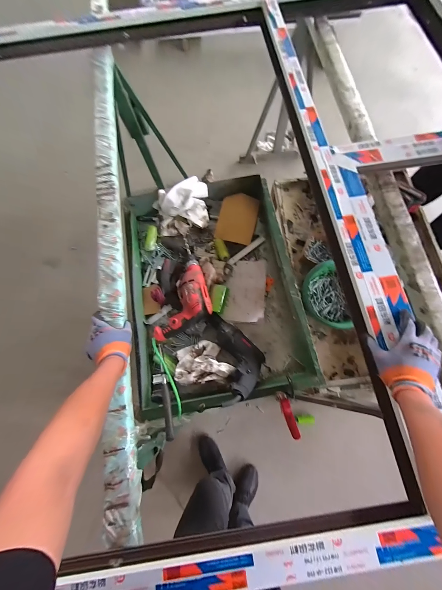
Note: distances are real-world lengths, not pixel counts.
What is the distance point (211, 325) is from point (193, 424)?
80.5cm

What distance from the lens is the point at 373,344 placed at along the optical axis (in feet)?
1.58

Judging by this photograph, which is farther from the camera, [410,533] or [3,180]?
[3,180]

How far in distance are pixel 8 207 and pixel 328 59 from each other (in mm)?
1662

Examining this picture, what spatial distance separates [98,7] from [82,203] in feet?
3.69

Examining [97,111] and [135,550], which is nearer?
[135,550]

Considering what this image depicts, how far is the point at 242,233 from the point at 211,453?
1053 mm

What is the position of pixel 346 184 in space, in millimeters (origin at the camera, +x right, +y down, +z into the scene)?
(333, -293, 598)

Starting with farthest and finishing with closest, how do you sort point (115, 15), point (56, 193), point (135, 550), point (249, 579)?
point (56, 193) > point (115, 15) > point (135, 550) > point (249, 579)

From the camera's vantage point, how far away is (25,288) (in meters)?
1.47

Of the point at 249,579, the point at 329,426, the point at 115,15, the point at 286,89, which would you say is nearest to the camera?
the point at 249,579

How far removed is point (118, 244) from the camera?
2.127 feet

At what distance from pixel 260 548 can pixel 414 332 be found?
0.49 metres

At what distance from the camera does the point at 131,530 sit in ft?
1.51

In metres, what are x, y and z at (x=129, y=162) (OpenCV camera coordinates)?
(-0.579, -0.838, 1.430)

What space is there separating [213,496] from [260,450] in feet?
1.91

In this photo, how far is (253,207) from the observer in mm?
877

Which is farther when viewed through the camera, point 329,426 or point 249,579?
point 329,426

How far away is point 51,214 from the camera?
5.097 ft

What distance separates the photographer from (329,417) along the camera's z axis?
120.0cm

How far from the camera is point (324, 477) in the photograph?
3.610 feet

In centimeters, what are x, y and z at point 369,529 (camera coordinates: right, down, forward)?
(26.5, 41.9, 40.3)

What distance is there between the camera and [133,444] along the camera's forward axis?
51.0 cm
